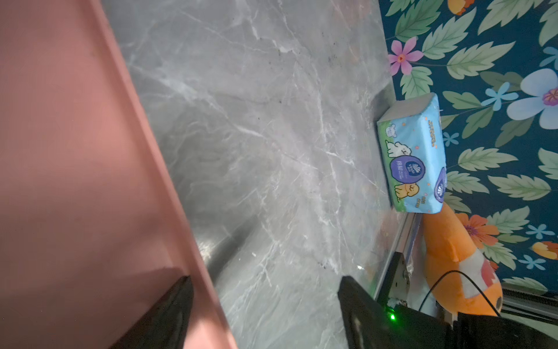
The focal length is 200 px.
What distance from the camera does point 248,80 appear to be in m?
0.13

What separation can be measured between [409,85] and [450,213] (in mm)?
243

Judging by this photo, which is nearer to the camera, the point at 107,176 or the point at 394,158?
the point at 107,176

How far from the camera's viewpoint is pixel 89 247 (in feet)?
0.24

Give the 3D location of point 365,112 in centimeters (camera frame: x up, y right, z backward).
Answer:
(7.7, 12.7, -25.4)

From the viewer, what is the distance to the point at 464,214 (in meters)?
0.42

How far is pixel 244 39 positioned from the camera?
5.07 inches

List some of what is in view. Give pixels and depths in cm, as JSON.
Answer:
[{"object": "marble tabletop", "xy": [272, 136], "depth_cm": 14.3}, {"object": "tissue pack", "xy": [412, 157], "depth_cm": 25.4}, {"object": "tray", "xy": [75, 151], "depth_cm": 7.2}]

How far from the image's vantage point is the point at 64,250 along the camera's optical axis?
69mm

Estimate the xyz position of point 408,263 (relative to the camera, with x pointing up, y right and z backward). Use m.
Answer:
(-0.138, 0.239, -0.329)

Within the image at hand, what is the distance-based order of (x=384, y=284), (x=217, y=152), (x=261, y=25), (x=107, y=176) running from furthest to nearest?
1. (x=384, y=284)
2. (x=261, y=25)
3. (x=217, y=152)
4. (x=107, y=176)

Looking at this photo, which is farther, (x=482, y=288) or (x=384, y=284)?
(x=482, y=288)

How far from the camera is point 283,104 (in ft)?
0.50

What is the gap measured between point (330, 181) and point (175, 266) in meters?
0.15

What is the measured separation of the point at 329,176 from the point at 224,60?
13.3 cm

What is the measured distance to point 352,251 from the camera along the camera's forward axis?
0.22 meters

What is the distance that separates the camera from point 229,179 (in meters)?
0.12

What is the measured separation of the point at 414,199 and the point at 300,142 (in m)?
0.22
